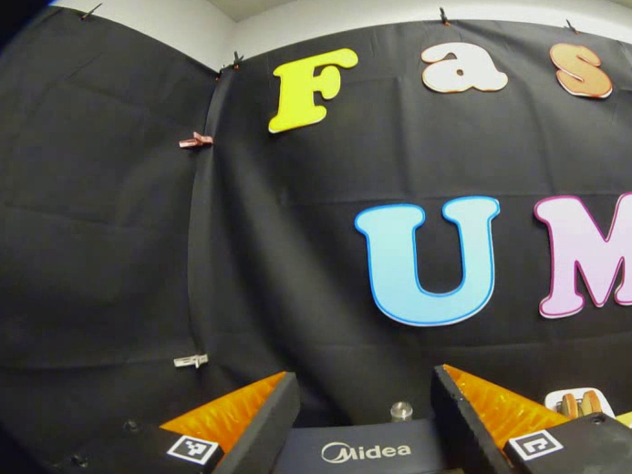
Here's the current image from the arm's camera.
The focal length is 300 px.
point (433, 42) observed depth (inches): 27.0
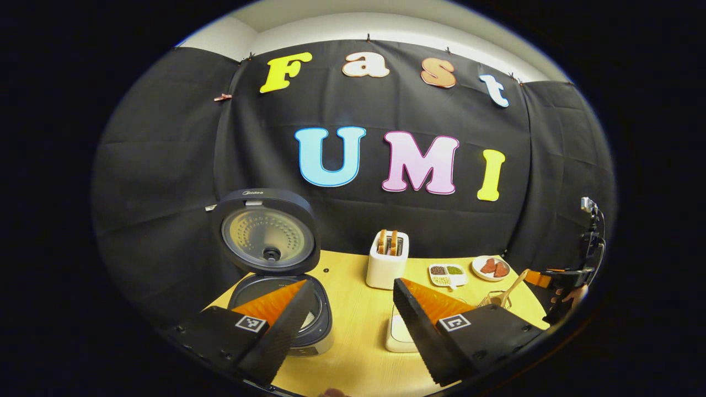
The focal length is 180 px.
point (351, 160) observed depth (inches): 30.8
